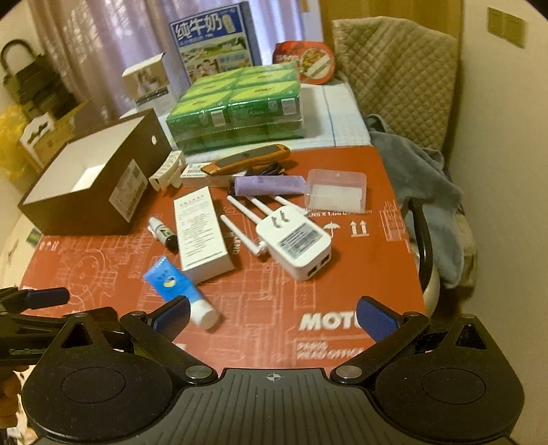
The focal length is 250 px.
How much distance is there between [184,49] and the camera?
58.0cm

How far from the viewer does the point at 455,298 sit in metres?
0.864

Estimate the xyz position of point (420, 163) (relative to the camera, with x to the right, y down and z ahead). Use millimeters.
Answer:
(422, -211, 629)

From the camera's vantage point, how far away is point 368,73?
62.6 cm

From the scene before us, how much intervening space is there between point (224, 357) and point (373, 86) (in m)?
0.804

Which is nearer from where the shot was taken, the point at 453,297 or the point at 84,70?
the point at 453,297

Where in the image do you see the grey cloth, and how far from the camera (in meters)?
(421, 178), 0.640 meters

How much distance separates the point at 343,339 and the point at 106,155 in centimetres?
69.0

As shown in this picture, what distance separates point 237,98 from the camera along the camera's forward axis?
1.414ft

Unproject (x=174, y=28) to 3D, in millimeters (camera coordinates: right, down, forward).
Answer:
(-290, -608, 522)

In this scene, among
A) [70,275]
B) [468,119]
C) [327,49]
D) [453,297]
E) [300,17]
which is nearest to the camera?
[70,275]

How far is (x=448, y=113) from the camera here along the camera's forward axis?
0.665 m

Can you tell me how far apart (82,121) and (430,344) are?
1609 mm

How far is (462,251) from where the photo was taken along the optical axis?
58.7 centimetres

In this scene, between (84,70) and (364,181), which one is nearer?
(364,181)

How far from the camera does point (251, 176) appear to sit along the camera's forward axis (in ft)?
1.209

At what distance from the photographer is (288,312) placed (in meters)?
0.280

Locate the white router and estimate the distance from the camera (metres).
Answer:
[291,241], 0.296 metres

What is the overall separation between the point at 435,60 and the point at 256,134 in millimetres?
660
